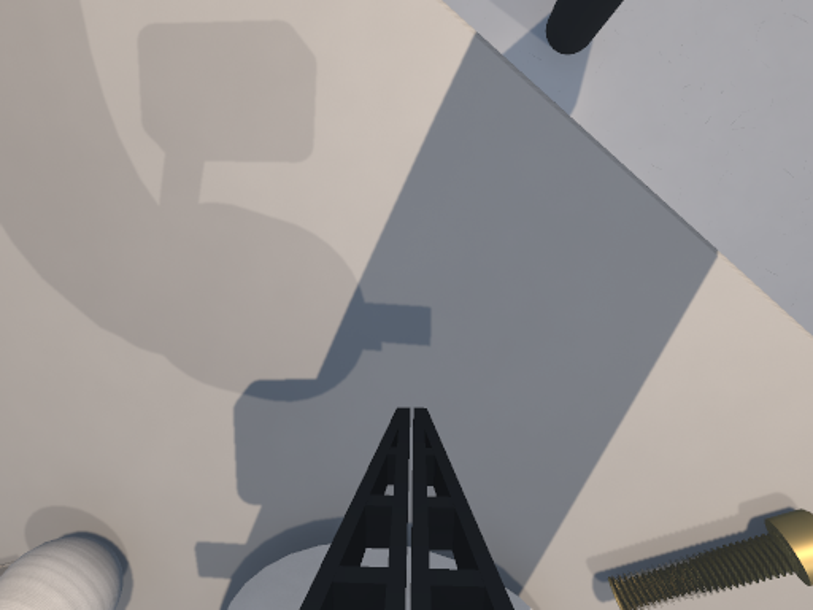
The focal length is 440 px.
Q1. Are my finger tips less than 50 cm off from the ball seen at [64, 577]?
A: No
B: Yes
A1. B: Yes

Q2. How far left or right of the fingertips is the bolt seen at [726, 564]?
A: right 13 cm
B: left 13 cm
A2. A: right 13 cm

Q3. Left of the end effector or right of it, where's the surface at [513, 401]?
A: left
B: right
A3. B: right

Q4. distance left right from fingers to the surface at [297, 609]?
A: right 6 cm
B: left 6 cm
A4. B: left 6 cm

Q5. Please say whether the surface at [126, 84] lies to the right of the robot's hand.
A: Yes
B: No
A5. B: No

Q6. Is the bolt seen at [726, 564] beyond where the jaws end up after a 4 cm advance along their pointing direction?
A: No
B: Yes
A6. A: No

